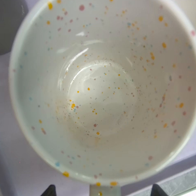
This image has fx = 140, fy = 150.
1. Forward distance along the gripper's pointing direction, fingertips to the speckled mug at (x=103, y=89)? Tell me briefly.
Approx. 0.072 m.
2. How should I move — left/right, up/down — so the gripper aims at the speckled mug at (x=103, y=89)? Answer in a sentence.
Translate 0.001 m to the right and 0.047 m up.
